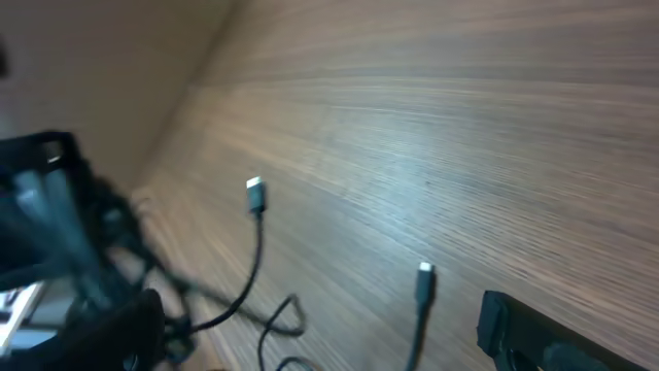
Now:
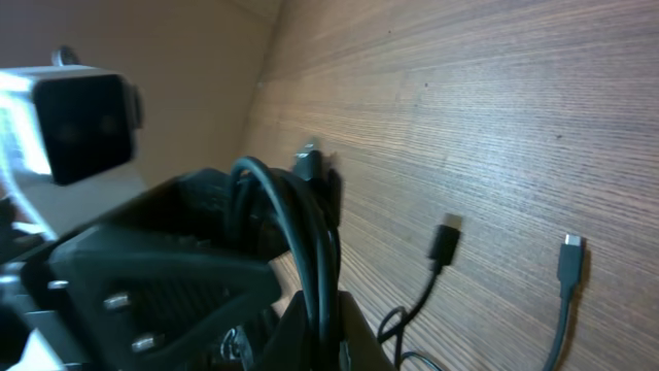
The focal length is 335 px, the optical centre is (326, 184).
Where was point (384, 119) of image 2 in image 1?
[302, 145]
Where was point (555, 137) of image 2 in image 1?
[425, 183]
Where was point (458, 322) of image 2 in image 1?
[335, 331]
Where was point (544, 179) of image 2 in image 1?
[413, 215]
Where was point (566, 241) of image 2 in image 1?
[421, 267]
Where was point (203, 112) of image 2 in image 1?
[124, 105]
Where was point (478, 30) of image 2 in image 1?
[386, 85]
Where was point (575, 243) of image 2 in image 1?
[426, 269]
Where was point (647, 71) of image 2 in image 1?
[486, 145]
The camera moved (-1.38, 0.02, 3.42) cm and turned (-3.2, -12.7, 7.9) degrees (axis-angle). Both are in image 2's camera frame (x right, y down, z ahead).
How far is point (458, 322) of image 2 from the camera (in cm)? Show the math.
Match in image 1: (335, 331)
Lens distortion: small
Without the rotation = (335, 331) rotated by (3.2, 12.7, -7.9) degrees = (429, 306)
Disparity in x = 429 − 458 = -29 px
Pixels from centre = 429 − 326 = 103 px
Depth = (focal length × move right − pixels from centre × move ahead) ÷ disparity = (335 × (-1.38) − 103 × 3.42) ÷ (-29) = (-462.3 − 352.26) ÷ (-29) = -814.56 ÷ (-29) = 28.1 cm
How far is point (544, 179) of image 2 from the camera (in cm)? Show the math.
Match in image 1: (413, 215)
Lens distortion: small
Without the rotation = (413, 215) rotated by (3.2, 12.7, -7.9) degrees = (501, 179)
Disparity in x = 501 − 544 = -43 px
Pixels from centre = 501 − 326 = 175 px
Depth = (focal length × move right − pixels from centre × move ahead) ÷ disparity = (335 × (-1.38) − 175 × 3.42) ÷ (-43) = (-462.3 − 598.5) ÷ (-43) = -1060.8 ÷ (-43) = 24.7 cm
